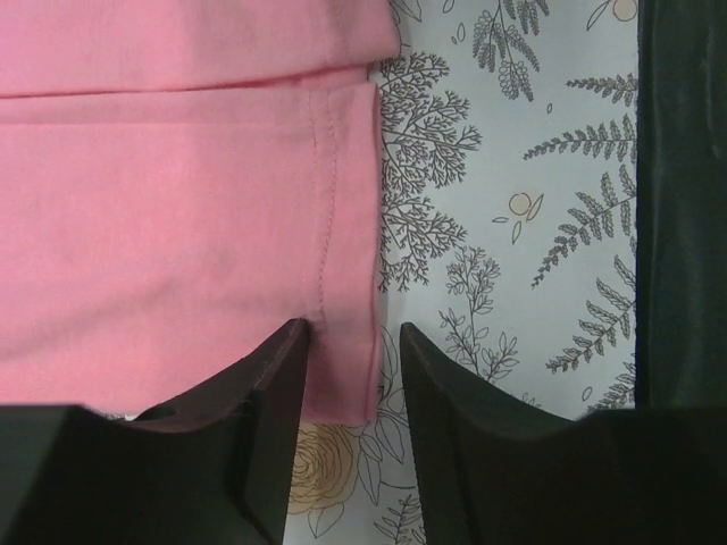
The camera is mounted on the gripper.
Checking: how far is the flat hem seen at 342,227 from my camera right now?
About 6.0 inches from the camera.

What is the direct line distance between the spot at 52,184 and the spot at 312,250?
3.9 inches or so.

Any idea how far the flat hem seen at 342,227 is from the spot at 126,116?
That's roughly 3.5 inches.

Please report the distance between the lens and the spot at 126,116.
It's about 6.2 inches away.

What depth does the camera see the spot at 569,287 at?
Looks like 5.9 inches.

how far is the spot at 309,173 from the spot at 569,287 in real life
Around 3.8 inches, point to point.

Where along the depth axis is the spot at 52,184, counting from the camera?
The camera is 6.3 inches from the spot at 52,184.

